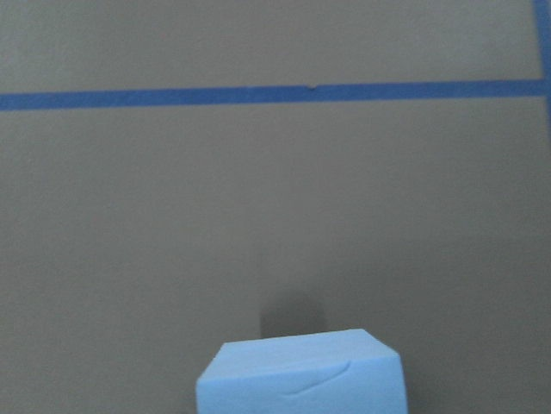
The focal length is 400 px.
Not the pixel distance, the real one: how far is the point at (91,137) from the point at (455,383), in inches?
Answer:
It comes to 8.9 in.
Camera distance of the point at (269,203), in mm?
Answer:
Somewhere near 212 mm.
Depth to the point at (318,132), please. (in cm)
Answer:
21.9 cm.
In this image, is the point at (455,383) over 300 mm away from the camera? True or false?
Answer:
False.
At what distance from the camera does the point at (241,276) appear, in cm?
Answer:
It's roughly 20.5 cm from the lens.
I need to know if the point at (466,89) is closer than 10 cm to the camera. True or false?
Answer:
False.
